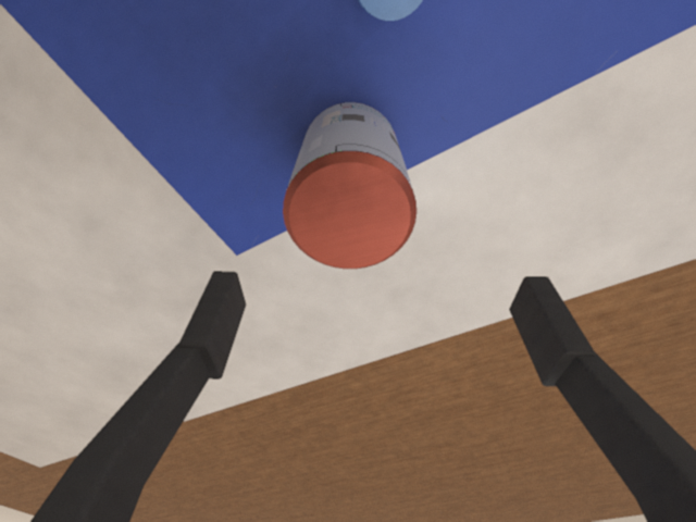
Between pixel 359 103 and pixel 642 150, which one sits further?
pixel 642 150

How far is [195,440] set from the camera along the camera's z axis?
7.382 ft

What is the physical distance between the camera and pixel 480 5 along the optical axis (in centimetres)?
21.5

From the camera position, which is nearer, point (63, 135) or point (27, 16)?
point (27, 16)

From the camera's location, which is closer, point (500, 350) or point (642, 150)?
point (642, 150)

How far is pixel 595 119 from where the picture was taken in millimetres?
257

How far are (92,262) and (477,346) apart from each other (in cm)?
161.7

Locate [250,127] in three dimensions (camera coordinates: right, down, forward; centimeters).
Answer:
(-7.5, -10.3, 26.2)

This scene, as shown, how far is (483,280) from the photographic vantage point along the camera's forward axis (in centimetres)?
35.4

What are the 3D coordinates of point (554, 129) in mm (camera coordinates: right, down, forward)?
(159, -101, 262)

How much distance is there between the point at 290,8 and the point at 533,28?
159 millimetres

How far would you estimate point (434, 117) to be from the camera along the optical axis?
25.6 centimetres

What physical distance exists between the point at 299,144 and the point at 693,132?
30.5 cm

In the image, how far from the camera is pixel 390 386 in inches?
72.67

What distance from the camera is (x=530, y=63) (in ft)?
0.77

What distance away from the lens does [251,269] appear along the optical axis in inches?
13.71

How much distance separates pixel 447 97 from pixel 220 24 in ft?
0.53

